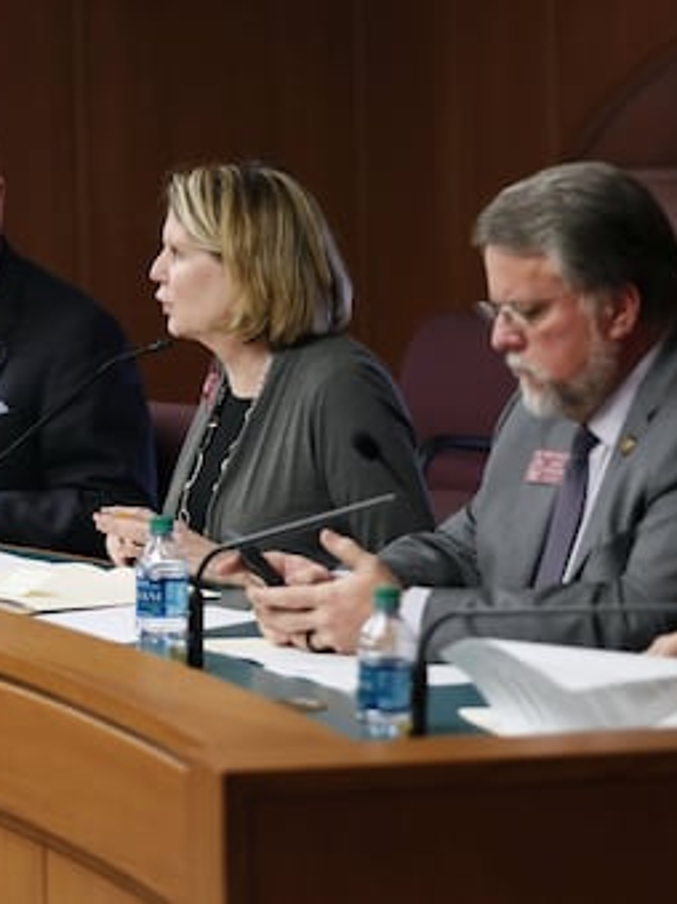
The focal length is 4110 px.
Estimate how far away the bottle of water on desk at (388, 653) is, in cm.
442.6
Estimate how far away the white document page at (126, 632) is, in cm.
573.0
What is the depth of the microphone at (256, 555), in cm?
502.9
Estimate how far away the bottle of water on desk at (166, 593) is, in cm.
554.6
